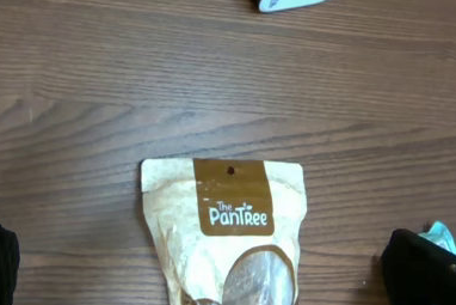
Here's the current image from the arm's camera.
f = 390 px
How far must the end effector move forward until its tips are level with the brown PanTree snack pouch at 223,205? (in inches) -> That'd be 7.0 inches.
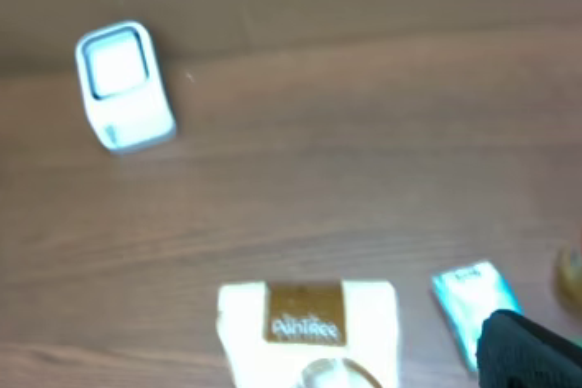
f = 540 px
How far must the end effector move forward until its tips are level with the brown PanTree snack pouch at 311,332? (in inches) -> That'd be 10.3 inches.
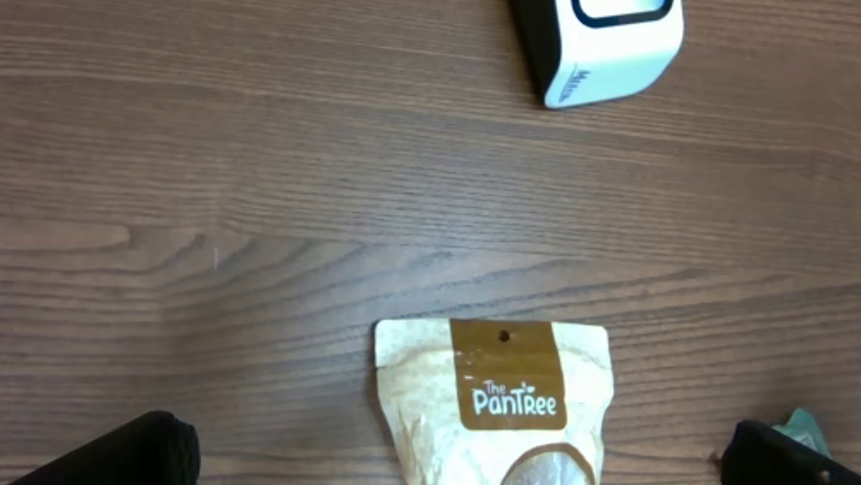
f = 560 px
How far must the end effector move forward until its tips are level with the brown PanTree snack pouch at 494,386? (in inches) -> That'd be 7.0 inches.
